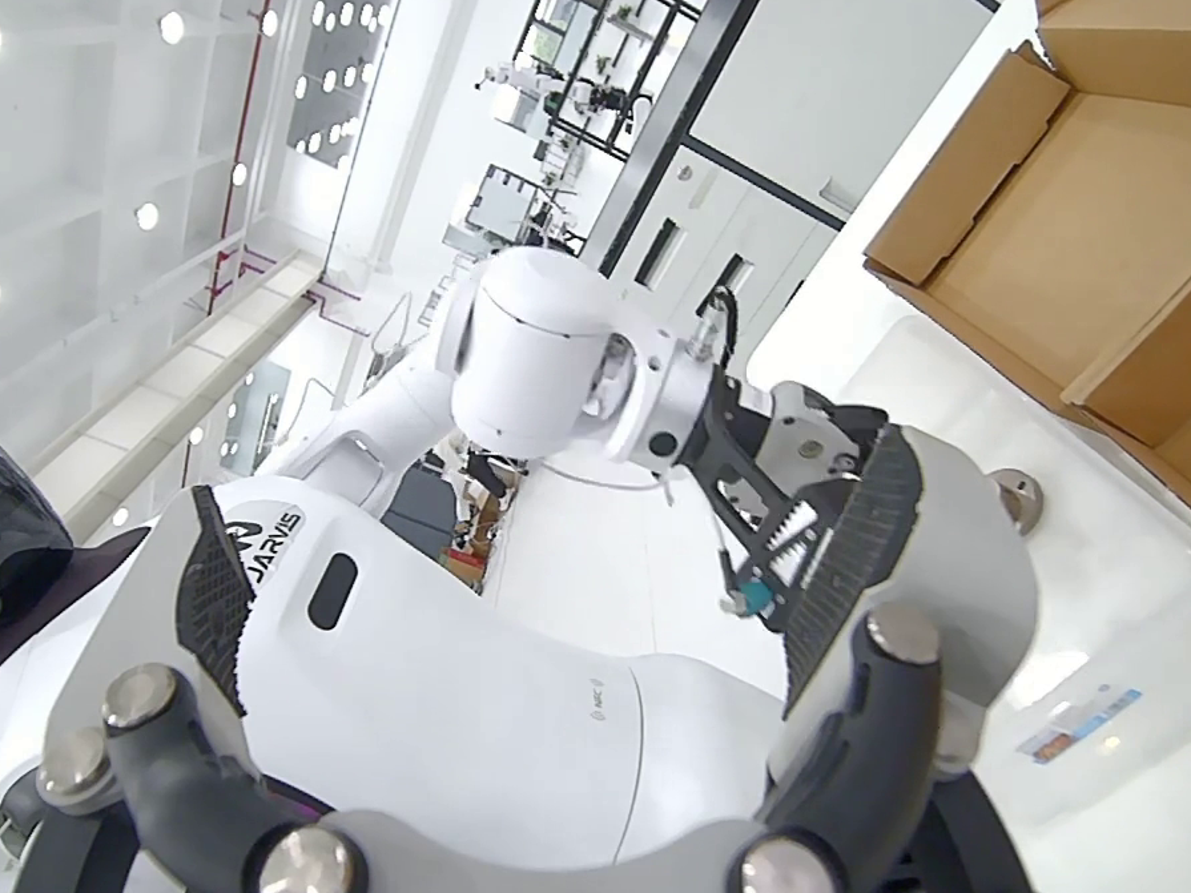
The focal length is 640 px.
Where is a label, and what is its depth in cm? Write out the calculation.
Pixel: (1074, 721)
Edge pixels: (1026, 754), (1114, 693)
Size in the image = sqrt((1114 - 1026)^2 + (754 - 693)^2) = 107 px
Real size ≈ 6.1 cm
Depth = focal length * real size / size in the image = 640 * 6.1 / 107 = 36.5 cm
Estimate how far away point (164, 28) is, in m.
5.056
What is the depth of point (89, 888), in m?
0.067
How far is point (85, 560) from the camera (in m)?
0.486
